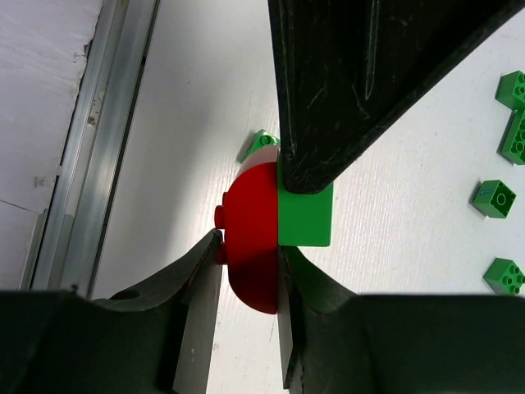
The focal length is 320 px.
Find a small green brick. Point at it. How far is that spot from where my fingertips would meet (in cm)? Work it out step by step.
Where the fingertips would meet: at (249, 237), depth ~ 14.9 cm
Small green brick: at (511, 89), depth ~ 36.8 cm
Forward = object depth - fingertip depth = 36.8 - 14.9 = 21.9 cm
Right of the fingertips ~ 29.5 cm
Down from the fingertips ~ -14.6 cm
Straight-line distance = sqrt(forward**2 + right**2 + down**2) = sqrt(21.9**2 + 29.5**2 + (-14.6)**2) = 39.5 cm
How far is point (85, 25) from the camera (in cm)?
24.6
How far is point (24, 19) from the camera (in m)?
0.234
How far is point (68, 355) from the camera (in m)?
0.038
